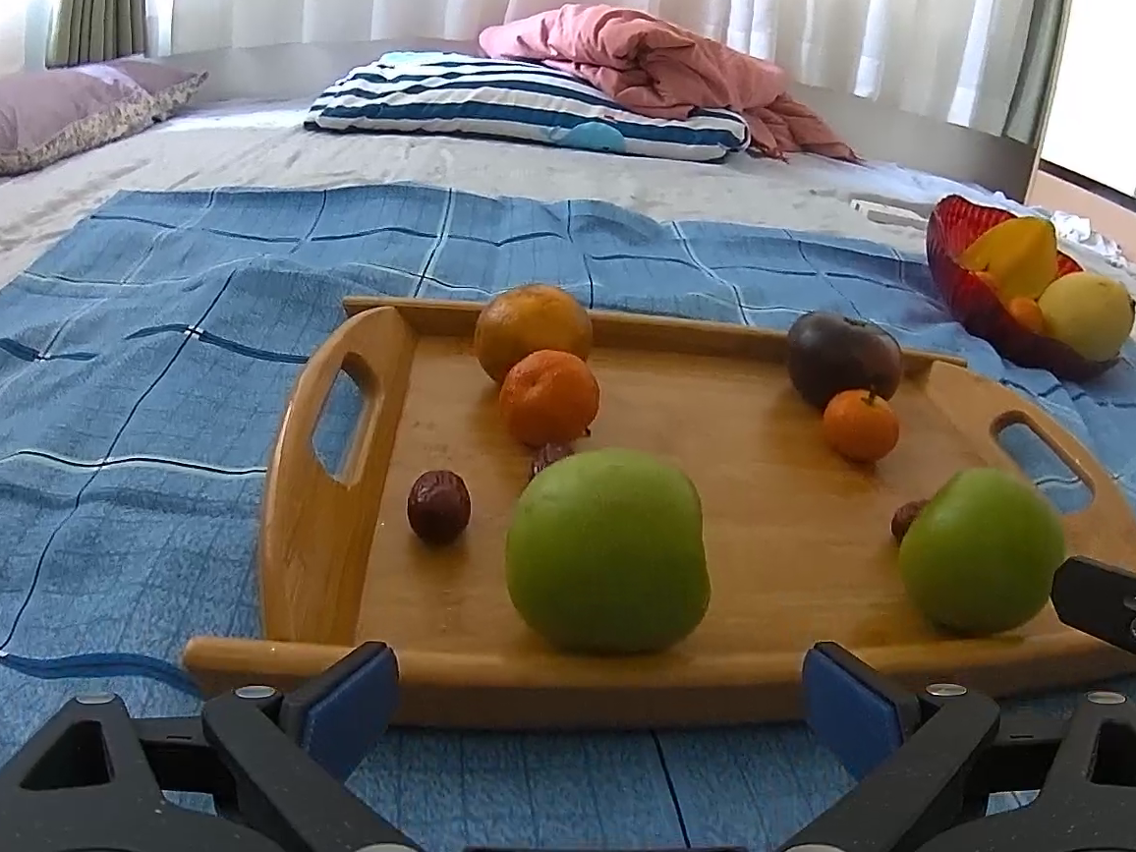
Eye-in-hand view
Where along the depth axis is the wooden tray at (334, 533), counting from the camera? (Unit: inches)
8.8 inches.
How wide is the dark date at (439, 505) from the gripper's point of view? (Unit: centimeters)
2.2 centimeters.
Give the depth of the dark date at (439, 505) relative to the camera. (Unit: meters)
0.240 meters.
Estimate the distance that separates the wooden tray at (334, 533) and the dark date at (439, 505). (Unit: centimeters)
3.7 centimeters.
